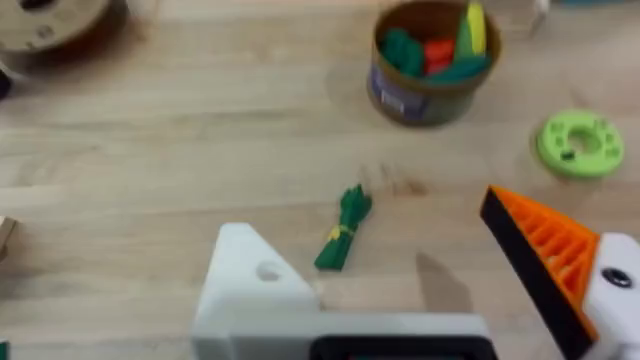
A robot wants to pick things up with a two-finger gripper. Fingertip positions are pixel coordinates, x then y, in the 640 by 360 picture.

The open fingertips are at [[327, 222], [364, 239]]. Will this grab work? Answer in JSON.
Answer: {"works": true}

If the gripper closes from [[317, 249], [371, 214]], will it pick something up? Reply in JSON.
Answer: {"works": false, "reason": "slips"}

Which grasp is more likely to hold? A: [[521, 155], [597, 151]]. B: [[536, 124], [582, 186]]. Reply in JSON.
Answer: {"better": "B", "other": "finger_hits_object"}

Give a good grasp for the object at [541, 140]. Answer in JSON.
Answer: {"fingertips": [[539, 123], [581, 186]]}

